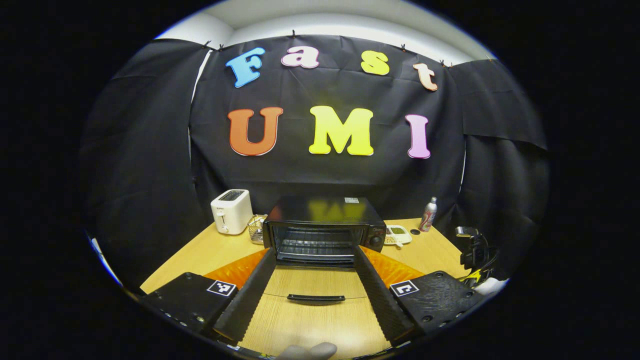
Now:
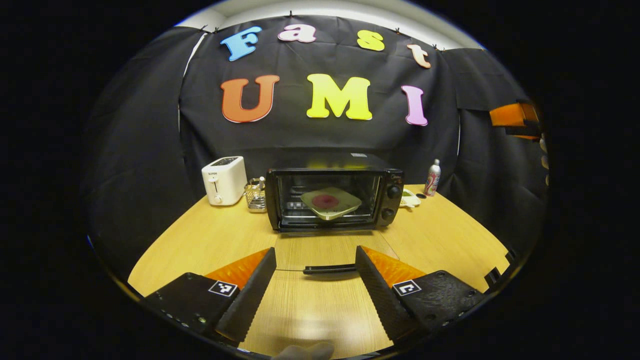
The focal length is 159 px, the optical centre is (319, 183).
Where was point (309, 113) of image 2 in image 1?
[311, 149]
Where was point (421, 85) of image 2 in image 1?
[426, 112]
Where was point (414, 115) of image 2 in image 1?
[417, 148]
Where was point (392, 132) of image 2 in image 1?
[393, 167]
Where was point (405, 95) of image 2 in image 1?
[409, 125]
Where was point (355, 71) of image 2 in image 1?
[358, 101]
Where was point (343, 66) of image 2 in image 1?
[346, 96]
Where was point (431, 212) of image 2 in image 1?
[419, 249]
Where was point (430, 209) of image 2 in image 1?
[419, 246]
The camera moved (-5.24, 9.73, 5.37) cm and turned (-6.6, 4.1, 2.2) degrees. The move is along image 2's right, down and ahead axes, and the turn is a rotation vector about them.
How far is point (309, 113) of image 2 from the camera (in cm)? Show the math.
Match in image 1: (311, 149)
Lens distortion: too large to triangulate
Depth ≈ 69.7 cm
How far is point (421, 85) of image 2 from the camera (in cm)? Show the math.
Match in image 1: (426, 112)
Lens distortion: too large to triangulate
Depth ≈ 64.8 cm
